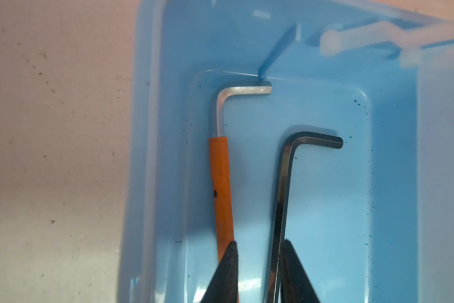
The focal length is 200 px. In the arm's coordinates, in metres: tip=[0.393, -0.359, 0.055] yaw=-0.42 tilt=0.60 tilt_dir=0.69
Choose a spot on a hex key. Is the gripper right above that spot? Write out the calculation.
Hex key: at (306, 137)
Where the gripper would land: (237, 227)
Offset right in the picture ≈ 0.049 m
Offset up in the picture ≈ 0.055 m
Picture right, in the arm's axes = (cos(yaw), sin(yaw)) = (cos(-0.42), sin(-0.42)) = (0.913, -0.408)
Picture up, in the arm's axes = (-sin(yaw), cos(yaw)) = (0.408, 0.913)
Move = offset right × picture right + offset up × picture up = 0.049 × (0.913, -0.408) + 0.055 × (0.408, 0.913) = (0.067, 0.030) m
Target = tip + move = (0.393, -0.359) + (0.067, 0.030) = (0.460, -0.329) m
Length of the move = √(0.067² + 0.030²) = 0.073 m
Lined up (within 0.02 m)? 0.073 ≥ 0.02, so no
